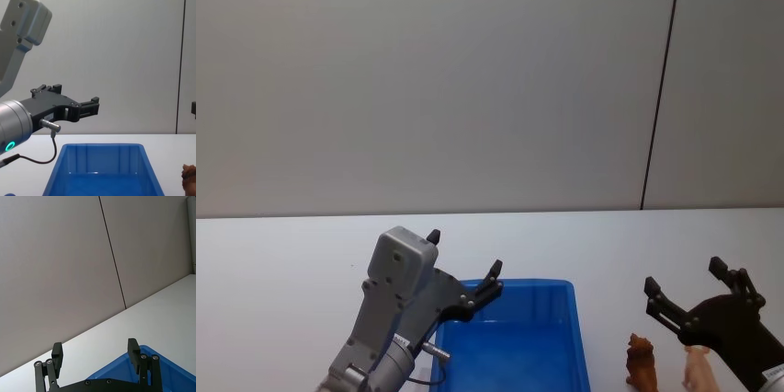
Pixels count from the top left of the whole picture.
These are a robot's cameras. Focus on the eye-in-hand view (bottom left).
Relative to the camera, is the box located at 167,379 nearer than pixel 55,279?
yes

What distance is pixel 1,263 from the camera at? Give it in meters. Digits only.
0.407

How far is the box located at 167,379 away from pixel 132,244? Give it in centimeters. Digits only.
47.9

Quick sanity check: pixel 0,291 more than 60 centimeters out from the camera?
no

